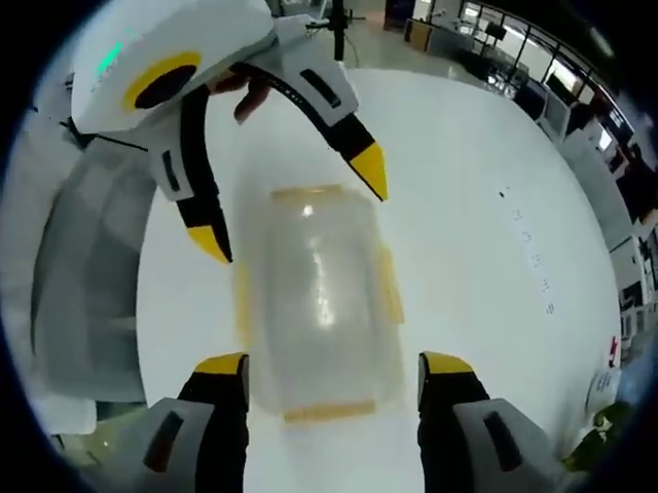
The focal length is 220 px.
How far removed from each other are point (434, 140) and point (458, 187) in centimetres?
11.0

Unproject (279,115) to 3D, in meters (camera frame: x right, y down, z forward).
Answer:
(-0.099, -0.256, 0.341)

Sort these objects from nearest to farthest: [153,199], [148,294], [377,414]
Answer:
1. [377,414]
2. [148,294]
3. [153,199]

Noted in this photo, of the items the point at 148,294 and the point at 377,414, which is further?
the point at 148,294

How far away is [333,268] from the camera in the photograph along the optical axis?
0.230 metres

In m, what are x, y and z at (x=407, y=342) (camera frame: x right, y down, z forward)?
(0.077, 0.092, 0.200)

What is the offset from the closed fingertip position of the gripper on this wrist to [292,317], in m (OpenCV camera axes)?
(-0.051, 0.010, 0.082)

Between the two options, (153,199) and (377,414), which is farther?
(153,199)

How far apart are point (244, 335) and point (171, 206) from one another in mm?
231

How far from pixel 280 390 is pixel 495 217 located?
1.188 ft

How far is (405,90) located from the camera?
1.305ft

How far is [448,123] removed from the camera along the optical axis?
1.138 ft

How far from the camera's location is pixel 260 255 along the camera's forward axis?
9.26 inches

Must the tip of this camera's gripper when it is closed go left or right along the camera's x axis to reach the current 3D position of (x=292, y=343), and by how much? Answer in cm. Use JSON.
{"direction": "left", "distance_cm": 5.0}

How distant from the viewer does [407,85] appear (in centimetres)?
41.4

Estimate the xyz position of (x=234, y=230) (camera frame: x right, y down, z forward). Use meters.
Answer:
(-0.119, -0.027, 0.248)

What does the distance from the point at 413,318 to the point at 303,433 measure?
16.8 cm

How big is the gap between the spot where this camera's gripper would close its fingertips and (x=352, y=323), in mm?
82

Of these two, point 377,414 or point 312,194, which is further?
point 312,194

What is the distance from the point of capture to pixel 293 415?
0.171 m

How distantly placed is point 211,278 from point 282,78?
0.718ft

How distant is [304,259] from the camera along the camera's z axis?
234mm

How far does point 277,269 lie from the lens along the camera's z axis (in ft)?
0.753

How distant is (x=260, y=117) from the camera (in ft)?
1.120

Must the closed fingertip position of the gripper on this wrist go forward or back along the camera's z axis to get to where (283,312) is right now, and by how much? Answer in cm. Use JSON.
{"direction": "forward", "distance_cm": 8.4}

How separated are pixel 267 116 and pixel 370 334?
1.307ft

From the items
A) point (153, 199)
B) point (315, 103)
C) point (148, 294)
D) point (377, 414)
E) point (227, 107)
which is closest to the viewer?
point (315, 103)
